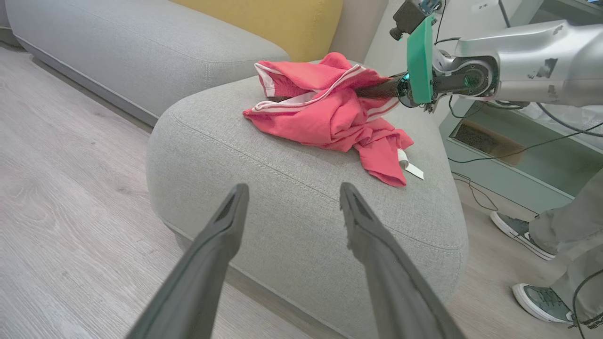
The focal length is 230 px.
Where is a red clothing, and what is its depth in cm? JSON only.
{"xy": [325, 113], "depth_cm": 31.9}
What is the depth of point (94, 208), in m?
0.543
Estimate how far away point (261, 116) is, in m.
0.357
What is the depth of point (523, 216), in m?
1.131
